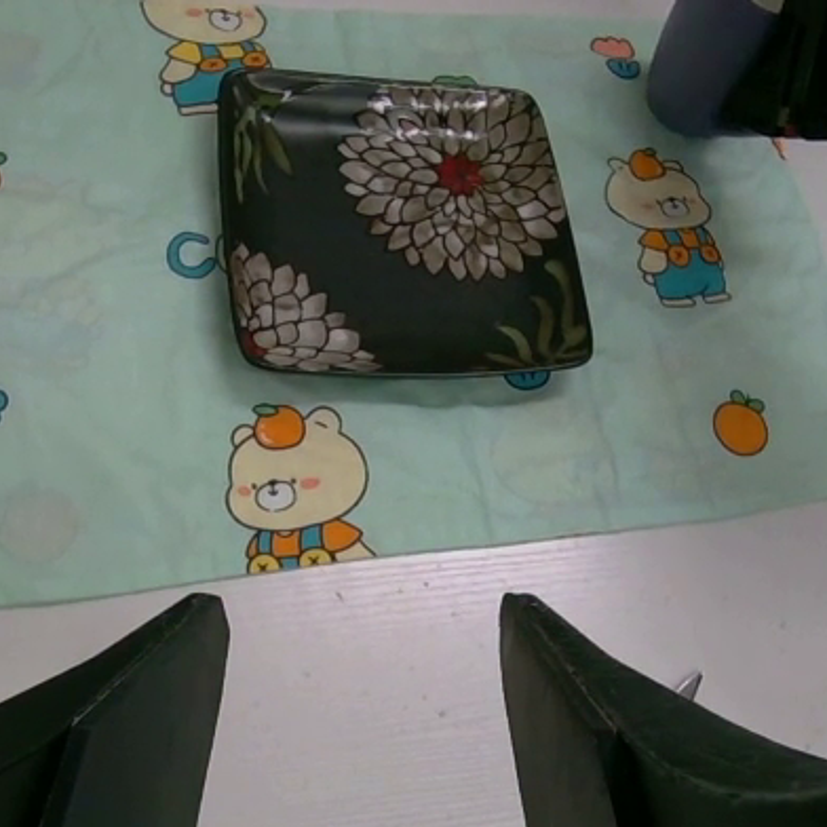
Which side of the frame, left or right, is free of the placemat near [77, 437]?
right

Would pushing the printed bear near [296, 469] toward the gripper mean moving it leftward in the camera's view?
no

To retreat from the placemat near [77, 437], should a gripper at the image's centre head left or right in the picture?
right

